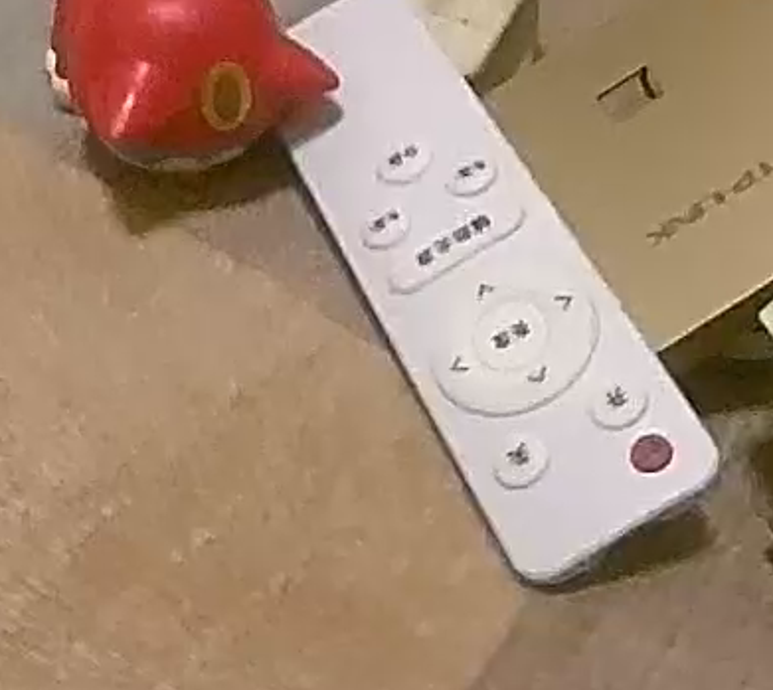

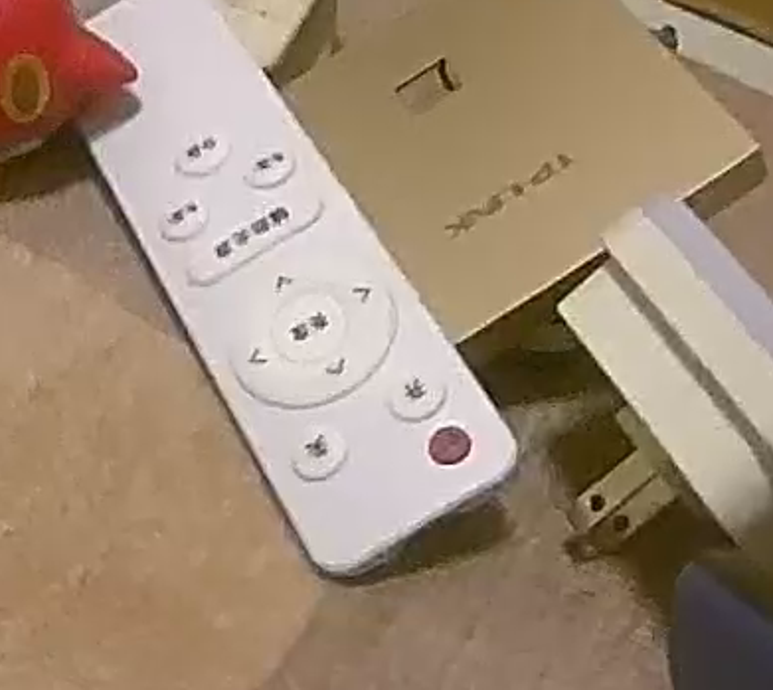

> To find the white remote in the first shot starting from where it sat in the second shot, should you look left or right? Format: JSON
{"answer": "right"}
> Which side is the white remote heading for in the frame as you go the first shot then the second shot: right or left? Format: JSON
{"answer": "left"}
